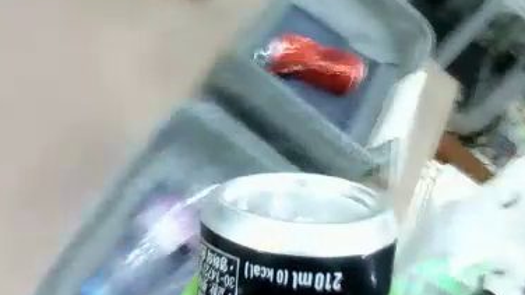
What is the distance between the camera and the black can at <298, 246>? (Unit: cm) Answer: ~10.6cm
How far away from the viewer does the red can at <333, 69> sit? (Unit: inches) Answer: ~25.0in
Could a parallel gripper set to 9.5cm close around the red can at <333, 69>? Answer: yes
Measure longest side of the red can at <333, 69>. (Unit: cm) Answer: ~13.0cm
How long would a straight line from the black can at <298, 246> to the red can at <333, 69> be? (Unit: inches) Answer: ~21.7in
